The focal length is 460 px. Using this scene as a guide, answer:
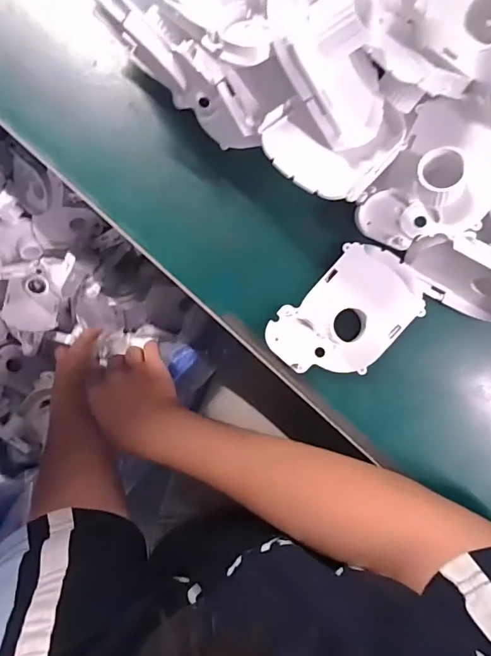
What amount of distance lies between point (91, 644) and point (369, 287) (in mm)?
268

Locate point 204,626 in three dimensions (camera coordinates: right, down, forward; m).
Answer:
(-0.021, 0.150, 0.231)

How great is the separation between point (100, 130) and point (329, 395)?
0.248m

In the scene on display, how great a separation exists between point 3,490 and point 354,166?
529mm

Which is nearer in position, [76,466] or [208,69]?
[208,69]

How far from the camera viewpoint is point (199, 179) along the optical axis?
32.3 centimetres

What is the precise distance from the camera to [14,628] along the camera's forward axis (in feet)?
0.836

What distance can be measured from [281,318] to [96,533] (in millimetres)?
202

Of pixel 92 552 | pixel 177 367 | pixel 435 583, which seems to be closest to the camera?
pixel 435 583

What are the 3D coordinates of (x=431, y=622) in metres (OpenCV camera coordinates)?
(0.090, 0.142, 0.222)

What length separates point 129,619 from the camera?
274mm

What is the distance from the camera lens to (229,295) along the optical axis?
0.333 metres

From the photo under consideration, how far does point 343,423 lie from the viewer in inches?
12.84

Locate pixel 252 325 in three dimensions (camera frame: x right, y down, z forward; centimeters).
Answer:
(0.5, -0.2, 33.2)

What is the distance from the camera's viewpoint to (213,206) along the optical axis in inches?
12.83

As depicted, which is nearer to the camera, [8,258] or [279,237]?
[279,237]

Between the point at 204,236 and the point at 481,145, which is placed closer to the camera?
the point at 481,145

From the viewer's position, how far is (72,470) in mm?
401

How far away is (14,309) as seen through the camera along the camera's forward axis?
59.6cm

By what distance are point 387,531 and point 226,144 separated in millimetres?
273

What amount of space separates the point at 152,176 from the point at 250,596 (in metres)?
0.274

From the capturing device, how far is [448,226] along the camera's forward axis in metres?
0.280

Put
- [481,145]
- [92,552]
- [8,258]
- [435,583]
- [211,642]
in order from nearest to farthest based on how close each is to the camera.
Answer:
[211,642]
[435,583]
[481,145]
[92,552]
[8,258]
